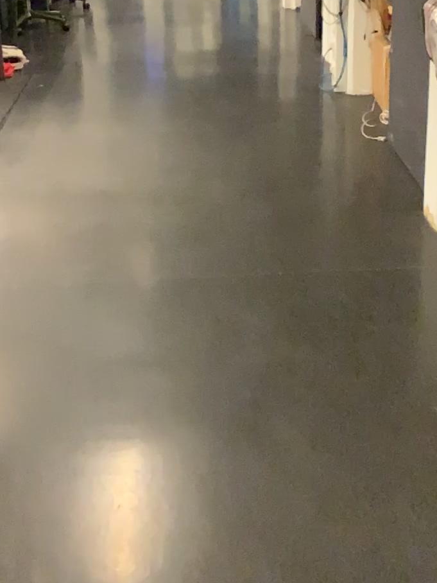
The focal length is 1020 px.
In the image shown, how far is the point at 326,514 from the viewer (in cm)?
242

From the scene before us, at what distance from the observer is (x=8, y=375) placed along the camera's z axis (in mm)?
3062

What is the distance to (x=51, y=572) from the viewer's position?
7.48 ft

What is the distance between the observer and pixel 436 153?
3.90 m

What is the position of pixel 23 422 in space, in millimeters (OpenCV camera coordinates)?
(-519, 346, 2822)

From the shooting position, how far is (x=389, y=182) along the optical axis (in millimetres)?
4554

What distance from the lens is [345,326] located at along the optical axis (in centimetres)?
328

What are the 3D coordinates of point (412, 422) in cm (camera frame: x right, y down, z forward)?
(52, 35, 276)

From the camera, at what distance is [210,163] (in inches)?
189

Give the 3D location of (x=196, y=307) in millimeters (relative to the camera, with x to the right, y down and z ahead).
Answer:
(-73, 51, 3435)

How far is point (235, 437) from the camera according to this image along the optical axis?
8.94 ft

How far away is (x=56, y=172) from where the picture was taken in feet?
15.5
